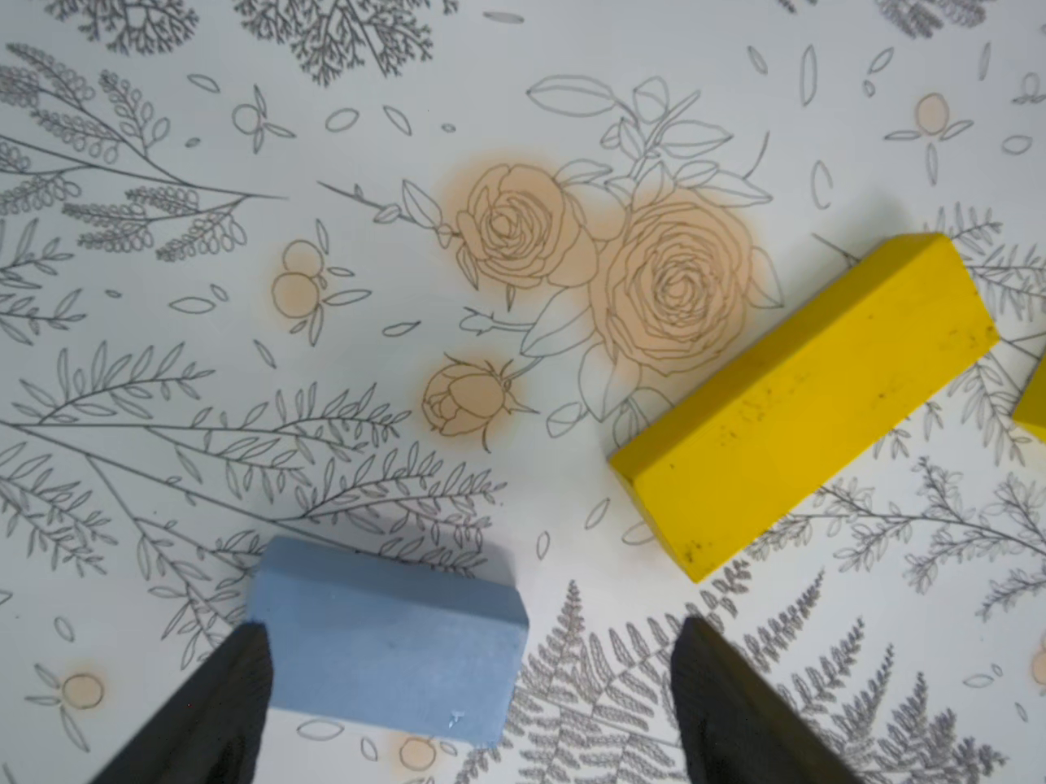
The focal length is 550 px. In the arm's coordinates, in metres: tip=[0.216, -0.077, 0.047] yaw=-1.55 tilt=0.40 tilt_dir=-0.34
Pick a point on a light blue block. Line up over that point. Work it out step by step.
Light blue block: at (392, 645)
Going straight down, the gripper lands at: (440, 544)
Offset right in the picture ≈ -0.012 m
Offset up in the picture ≈ -0.014 m
Picture right, in the arm's axes = (cos(yaw), sin(yaw)) = (cos(-1.55), sin(-1.55)) = (0.021, -1.000)
Picture up, in the arm's axes = (-sin(yaw), cos(yaw)) = (1.000, 0.021)
Move = offset right * picture right + offset up * picture up = -0.012 * (0.021, -1.000) + (-0.014) * (1.000, 0.021) = (-0.014, 0.012) m
New position = tip + move = (0.216, -0.077) + (-0.014, 0.012) = (0.202, -0.065) m
Length of the move = sqrt((-0.014)^2 + 0.012^2) = 0.018 m
Already lined up (within 0.02 m)? 0.018 < 0.02, so yes
